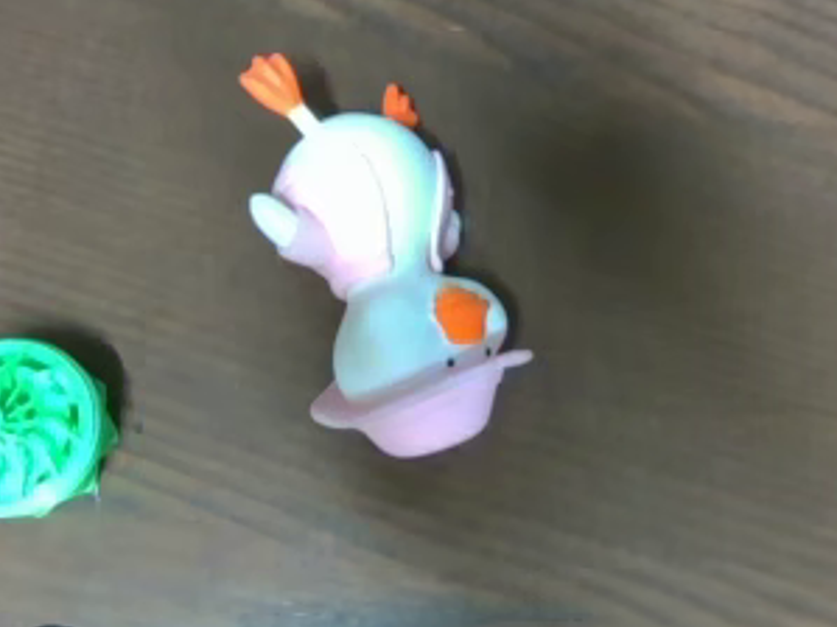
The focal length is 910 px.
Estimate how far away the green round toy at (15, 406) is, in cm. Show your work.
Actual size: about 5.1 cm
Endpoints: (15, 340), (15, 516)
Size in pixels = 516 - 340 = 176 px
Depth = focal length * actual size / size in pixels = 910 * 5.1 / 176 = 26.4 cm
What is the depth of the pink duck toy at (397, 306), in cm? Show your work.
Actual size: about 10.2 cm
Endpoints: (340, 116), (440, 448)
Size in pixels = sqrt((440 - 340)^2 + (448 - 116)^2) = 347 px
Depth = focal length * actual size / size in pixels = 910 * 10.2 / 347 = 26.7 cm
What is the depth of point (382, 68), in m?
0.325
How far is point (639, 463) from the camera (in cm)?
30.2
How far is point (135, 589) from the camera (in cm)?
27.8
